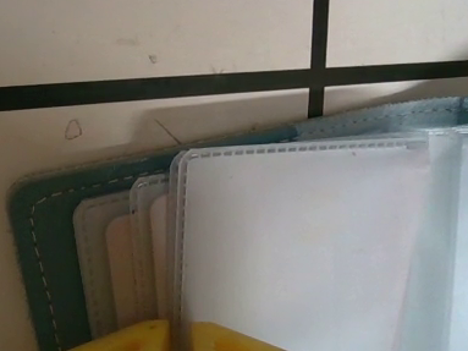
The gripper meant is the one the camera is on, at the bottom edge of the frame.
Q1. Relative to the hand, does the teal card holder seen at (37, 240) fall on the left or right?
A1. To bring the tool in line with the teal card holder seen at (37, 240), nudge it left.

